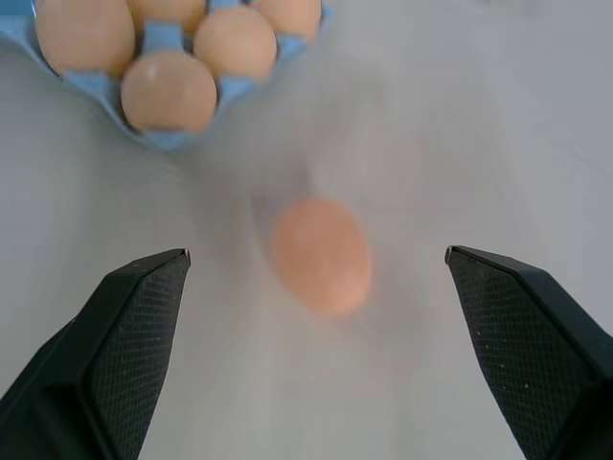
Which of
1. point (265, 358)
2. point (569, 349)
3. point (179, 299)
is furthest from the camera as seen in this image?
point (265, 358)

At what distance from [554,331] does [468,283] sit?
1.19 inches

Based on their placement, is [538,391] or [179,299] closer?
[538,391]

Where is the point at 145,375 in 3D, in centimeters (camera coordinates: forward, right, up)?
(7.3, -3.0, -2.8)

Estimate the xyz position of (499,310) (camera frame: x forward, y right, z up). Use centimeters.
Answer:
(7.8, 4.1, -1.7)

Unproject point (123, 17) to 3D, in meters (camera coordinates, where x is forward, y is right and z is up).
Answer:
(0.176, -0.083, 0.098)

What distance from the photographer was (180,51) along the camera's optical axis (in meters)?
0.183

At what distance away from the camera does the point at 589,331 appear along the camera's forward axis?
0.061m

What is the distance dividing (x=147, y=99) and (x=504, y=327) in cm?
16.0

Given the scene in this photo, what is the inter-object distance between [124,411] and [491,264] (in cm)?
7.7

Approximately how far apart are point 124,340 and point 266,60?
0.166 metres

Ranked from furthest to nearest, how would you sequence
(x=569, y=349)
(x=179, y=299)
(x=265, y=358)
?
(x=265, y=358), (x=179, y=299), (x=569, y=349)

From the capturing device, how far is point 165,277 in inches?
3.38

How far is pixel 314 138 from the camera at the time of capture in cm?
21.0

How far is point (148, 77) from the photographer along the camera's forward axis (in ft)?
0.536

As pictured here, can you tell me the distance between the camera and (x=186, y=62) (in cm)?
16.9

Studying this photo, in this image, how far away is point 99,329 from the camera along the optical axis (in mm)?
61

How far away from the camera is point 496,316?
0.259ft

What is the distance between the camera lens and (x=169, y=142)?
0.564ft

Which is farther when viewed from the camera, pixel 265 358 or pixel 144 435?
pixel 265 358

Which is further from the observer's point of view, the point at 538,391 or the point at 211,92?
the point at 211,92

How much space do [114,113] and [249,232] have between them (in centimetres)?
8.4

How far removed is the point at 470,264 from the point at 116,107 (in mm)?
167
